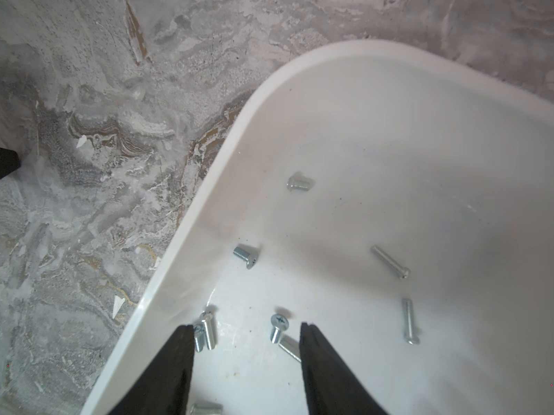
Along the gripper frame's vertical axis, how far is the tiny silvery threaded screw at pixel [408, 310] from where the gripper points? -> down: 2.7 centimetres
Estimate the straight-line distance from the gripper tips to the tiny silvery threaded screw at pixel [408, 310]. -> 10.5 centimetres
